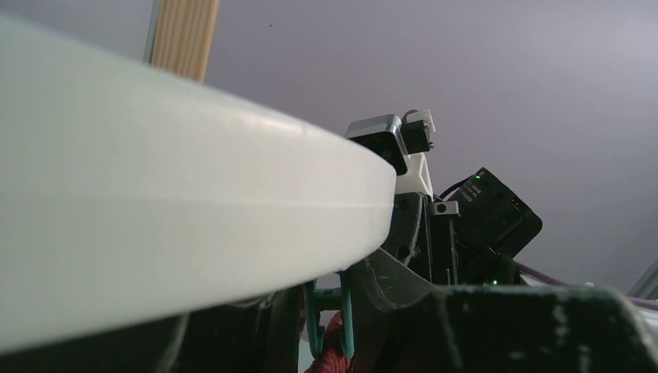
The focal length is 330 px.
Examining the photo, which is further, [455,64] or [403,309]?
[455,64]

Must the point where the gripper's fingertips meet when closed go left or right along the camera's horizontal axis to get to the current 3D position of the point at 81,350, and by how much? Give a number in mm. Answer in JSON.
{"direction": "left", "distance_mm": 21}

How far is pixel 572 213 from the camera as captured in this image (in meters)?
0.628

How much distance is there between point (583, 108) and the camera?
0.579 meters

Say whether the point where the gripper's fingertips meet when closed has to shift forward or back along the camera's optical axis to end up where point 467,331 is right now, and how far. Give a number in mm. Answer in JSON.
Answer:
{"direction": "back", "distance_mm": 117}

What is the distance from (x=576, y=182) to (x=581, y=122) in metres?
0.110

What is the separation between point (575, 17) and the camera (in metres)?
0.545

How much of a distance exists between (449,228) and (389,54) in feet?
1.480

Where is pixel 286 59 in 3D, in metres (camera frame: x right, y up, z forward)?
(-0.081, 0.236, 0.613)

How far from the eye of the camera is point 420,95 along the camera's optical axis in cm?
60.5

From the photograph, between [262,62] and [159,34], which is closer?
[159,34]

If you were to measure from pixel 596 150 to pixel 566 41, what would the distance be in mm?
200

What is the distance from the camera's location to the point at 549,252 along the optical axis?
0.656m

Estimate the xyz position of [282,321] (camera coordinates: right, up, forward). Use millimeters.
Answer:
(-12, -33, 81)

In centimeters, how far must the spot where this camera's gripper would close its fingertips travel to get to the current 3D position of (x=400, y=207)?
8.8

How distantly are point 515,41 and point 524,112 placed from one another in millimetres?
122

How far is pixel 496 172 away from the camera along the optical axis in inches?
24.65

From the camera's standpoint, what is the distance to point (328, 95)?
2.046 feet

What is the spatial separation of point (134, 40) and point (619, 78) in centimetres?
83.7

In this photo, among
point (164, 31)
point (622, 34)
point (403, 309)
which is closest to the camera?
point (403, 309)

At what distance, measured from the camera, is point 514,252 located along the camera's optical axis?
0.287 meters

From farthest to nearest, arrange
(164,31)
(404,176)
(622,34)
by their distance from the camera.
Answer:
1. (622,34)
2. (164,31)
3. (404,176)

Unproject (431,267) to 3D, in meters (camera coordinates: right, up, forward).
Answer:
(0.065, -0.052, 0.217)

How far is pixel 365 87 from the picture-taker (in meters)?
0.612

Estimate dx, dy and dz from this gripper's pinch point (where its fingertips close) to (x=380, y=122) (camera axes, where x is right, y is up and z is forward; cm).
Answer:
(3.8, 6.5, 9.5)

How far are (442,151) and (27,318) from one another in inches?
25.49

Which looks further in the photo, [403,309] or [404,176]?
[404,176]
